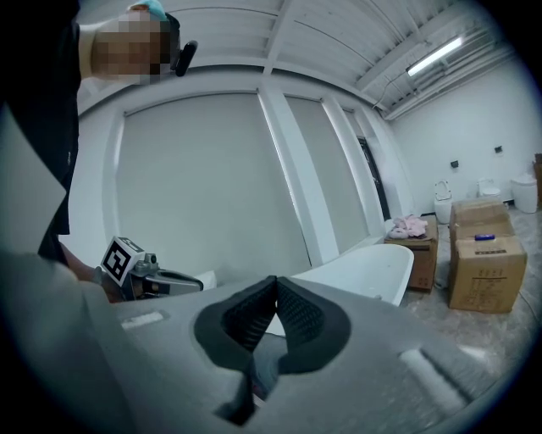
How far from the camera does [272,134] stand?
4.013ft

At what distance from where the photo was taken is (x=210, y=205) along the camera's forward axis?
0.97m

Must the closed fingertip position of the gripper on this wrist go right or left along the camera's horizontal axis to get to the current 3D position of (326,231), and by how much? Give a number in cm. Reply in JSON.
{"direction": "right", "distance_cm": 47.3}

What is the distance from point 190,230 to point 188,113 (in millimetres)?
1178

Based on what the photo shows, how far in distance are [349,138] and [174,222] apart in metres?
2.20

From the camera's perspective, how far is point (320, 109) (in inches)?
61.20

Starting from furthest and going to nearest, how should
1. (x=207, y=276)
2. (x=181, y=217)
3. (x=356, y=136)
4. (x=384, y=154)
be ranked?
(x=384, y=154), (x=356, y=136), (x=181, y=217), (x=207, y=276)

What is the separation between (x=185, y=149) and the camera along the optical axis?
946mm

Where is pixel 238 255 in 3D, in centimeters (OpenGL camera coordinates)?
(-29.2, -35.7, -100.0)

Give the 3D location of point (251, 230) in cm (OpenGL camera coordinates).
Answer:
(-19.3, -15.2, -106.0)

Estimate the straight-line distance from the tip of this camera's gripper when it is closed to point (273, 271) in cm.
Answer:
108.3

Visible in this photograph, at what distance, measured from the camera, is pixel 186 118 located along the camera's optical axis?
964mm

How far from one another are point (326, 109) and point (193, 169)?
2.01m

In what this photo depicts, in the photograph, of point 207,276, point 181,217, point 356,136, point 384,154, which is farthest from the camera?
point 384,154

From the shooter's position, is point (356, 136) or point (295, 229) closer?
point (295, 229)

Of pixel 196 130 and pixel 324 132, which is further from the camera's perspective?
pixel 324 132

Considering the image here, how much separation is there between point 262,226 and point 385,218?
7.270 feet

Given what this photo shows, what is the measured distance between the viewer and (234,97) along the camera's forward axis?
1149 millimetres

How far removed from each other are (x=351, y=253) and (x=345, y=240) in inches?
12.35

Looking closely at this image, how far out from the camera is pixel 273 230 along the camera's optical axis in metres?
1.12

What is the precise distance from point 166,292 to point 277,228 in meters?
1.00

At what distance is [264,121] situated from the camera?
1.23 meters

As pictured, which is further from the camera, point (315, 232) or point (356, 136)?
point (356, 136)

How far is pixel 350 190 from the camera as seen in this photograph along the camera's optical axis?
150.1 centimetres

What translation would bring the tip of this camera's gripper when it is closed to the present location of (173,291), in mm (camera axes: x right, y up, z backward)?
(-168, -84, -61)

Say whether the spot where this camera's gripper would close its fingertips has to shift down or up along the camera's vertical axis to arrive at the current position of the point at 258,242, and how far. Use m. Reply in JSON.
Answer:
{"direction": "down", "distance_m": 0.202}

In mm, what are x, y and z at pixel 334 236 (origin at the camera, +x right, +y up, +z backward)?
(555, -230, -1111)
